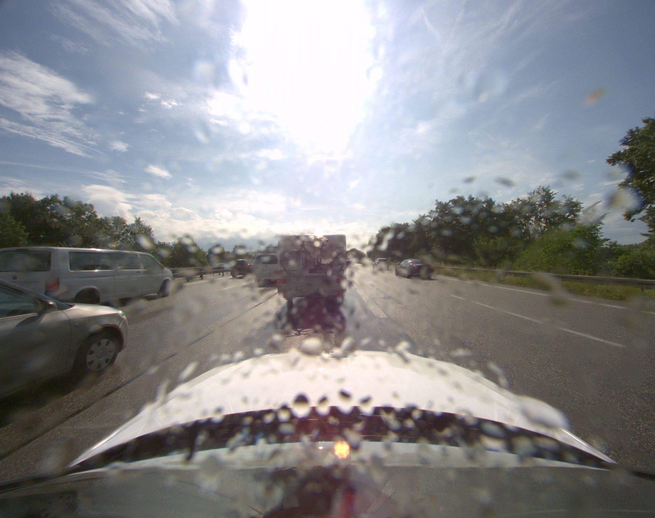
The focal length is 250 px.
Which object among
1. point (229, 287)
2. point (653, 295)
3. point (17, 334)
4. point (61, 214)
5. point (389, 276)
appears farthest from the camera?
point (61, 214)

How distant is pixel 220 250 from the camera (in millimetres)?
77703

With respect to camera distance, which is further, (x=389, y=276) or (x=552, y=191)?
(x=552, y=191)

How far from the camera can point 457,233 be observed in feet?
92.4

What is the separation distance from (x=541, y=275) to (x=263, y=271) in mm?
15423

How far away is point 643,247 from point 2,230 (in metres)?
53.0

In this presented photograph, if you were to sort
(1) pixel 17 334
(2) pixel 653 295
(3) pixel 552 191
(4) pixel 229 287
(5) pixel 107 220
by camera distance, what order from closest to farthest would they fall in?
(1) pixel 17 334 < (2) pixel 653 295 < (4) pixel 229 287 < (3) pixel 552 191 < (5) pixel 107 220

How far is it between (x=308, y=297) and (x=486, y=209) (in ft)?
93.1

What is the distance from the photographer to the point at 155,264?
10066 millimetres

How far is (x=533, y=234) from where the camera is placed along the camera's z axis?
3315 cm

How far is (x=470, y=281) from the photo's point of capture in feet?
51.6

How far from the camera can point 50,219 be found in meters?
33.4

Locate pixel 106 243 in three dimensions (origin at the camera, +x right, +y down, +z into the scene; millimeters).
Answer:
(-32808, -1936, 35653)

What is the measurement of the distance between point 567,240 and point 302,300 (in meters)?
15.9

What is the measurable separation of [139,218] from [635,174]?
2529 inches

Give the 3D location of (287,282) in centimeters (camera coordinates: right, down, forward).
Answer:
(-134, 76, 745)

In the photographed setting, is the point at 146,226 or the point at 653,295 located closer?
the point at 653,295

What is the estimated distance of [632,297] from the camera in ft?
27.8

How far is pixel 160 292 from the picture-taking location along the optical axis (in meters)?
10.3

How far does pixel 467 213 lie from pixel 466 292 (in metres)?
20.8

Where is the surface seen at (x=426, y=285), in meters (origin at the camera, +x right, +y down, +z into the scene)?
(5.24, 1.55, 13.55)

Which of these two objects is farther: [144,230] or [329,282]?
[144,230]

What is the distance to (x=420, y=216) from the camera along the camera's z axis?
47664 millimetres
